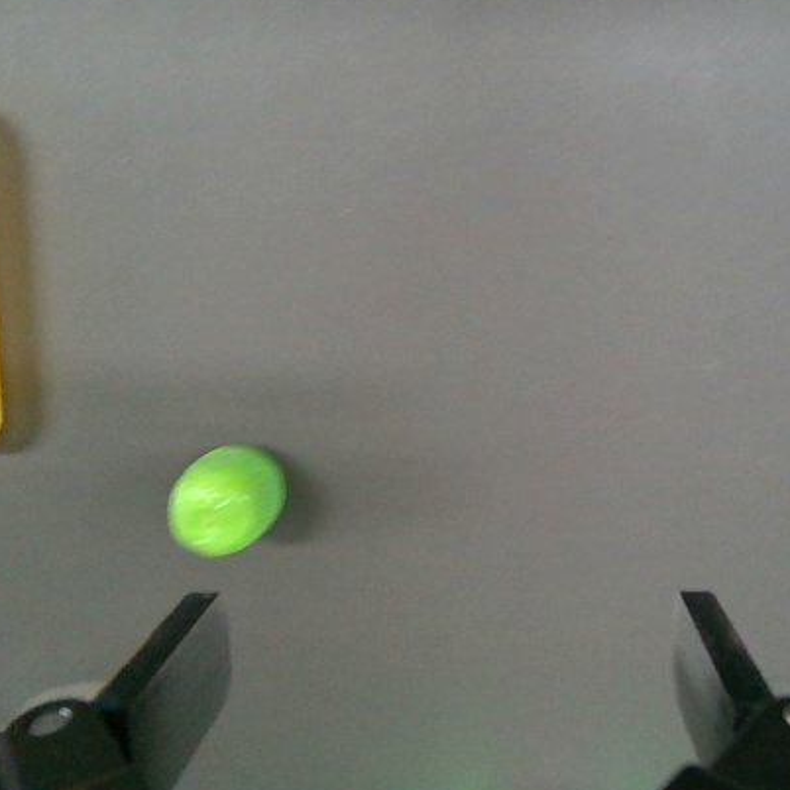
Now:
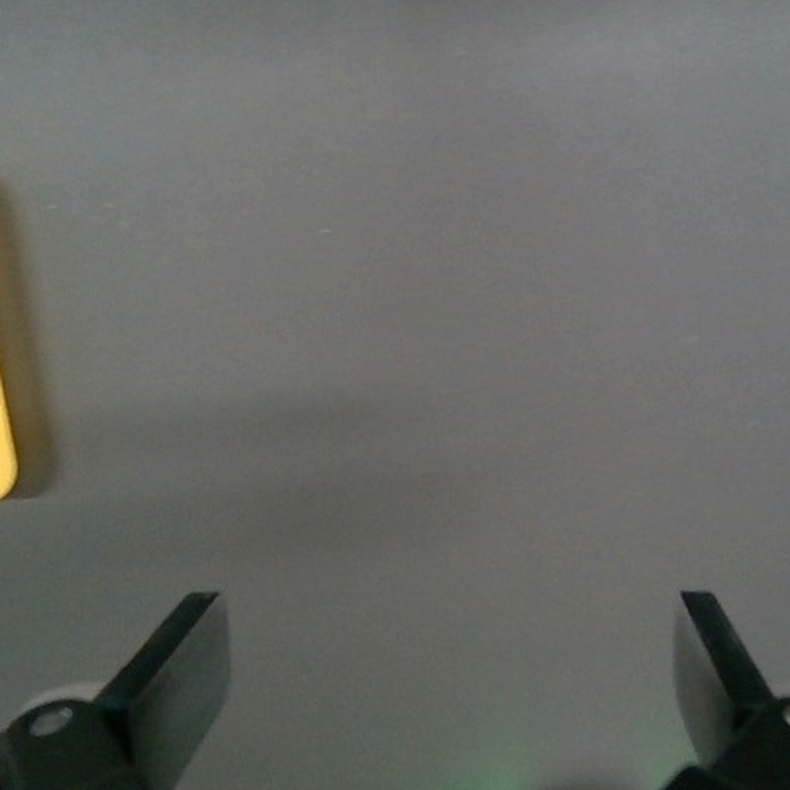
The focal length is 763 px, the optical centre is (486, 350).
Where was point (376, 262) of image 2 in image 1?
[396, 249]
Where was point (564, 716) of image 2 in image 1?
[538, 737]
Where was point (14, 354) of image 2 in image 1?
[11, 305]
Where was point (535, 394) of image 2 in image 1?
[545, 403]
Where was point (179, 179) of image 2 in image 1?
[201, 142]
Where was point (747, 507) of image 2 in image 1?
[751, 544]
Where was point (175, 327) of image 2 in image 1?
[181, 294]
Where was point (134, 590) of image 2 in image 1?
[109, 561]
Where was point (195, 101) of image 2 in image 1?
[226, 62]
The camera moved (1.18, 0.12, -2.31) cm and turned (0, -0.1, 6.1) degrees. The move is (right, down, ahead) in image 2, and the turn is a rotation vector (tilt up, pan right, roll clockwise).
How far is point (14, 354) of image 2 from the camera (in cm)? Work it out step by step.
Same point in image 1: (11, 305)
Lens distortion: small
Corrected for the turn = (11, 305) rotated by (0, 0.1, -6.1) degrees = (11, 356)
Disparity in x = 11 - 14 = -3 px, too small to triangulate
Estimated depth ~ 59.7 cm
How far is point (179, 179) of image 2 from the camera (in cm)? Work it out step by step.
Same point in image 1: (201, 142)
Lens distortion: small
Corrected for the turn = (201, 142) rotated by (0, 0.1, -6.1) degrees = (182, 174)
Disparity in y = 174 - 179 = -5 px, too small to triangulate
Estimated depth ~ 56.5 cm
